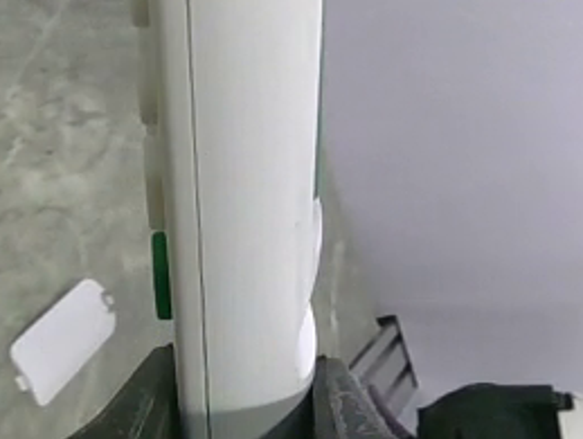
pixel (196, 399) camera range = 0.11 metres
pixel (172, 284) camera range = 0.11 metres
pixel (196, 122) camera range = 0.09 metres
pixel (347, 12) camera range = 0.78 metres
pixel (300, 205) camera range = 0.10 metres
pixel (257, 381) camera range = 0.11 metres
